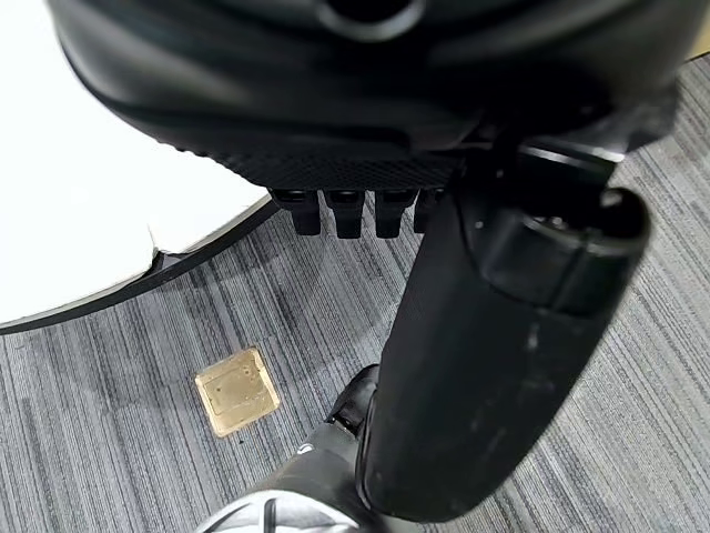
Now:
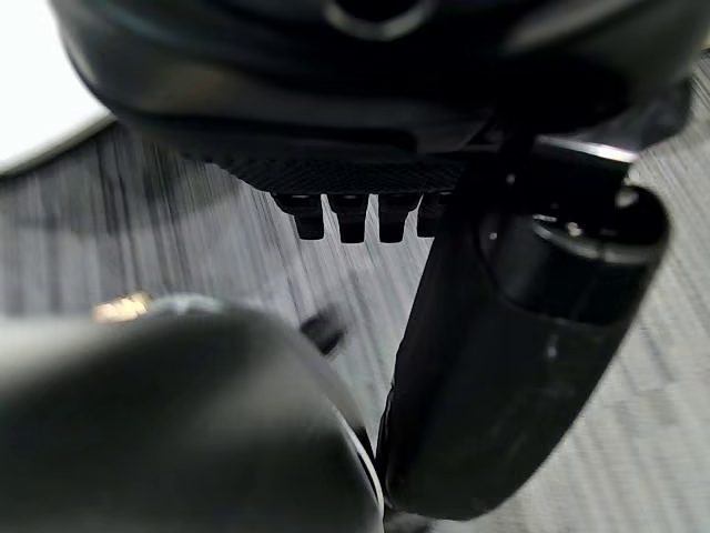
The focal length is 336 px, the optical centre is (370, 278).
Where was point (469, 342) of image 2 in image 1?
on the gripper
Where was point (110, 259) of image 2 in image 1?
[201, 313]
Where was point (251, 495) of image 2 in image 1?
out of view
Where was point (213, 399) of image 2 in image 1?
out of view
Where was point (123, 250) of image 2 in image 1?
[214, 301]
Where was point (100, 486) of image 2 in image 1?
out of view
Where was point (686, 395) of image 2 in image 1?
out of view
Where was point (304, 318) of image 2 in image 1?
hidden
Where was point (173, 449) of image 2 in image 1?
out of view
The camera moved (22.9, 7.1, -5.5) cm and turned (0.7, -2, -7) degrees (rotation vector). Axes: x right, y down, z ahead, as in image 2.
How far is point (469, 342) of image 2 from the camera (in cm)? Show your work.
In image 1: it moves with the camera, so can't triangulate
Depth ≈ 6.3 cm
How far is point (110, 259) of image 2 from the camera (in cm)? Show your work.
In image 1: (201, 313)
Lens distortion: small
Without the rotation = (201, 313) rotated by (-0.7, 2, 7) degrees = (212, 297)
Parallax in x = 212 − 110 = 102 px
Pixels from centre = 212 − 370 = -158 px
Depth = (focal length × move right − pixels from centre × move ahead) ÷ parallax = (336 × 22.9 − (-158) × (-5.5)) ÷ 102 = (7694.4 − 869) ÷ 102 = 6825.4 ÷ 102 = 66.9 cm
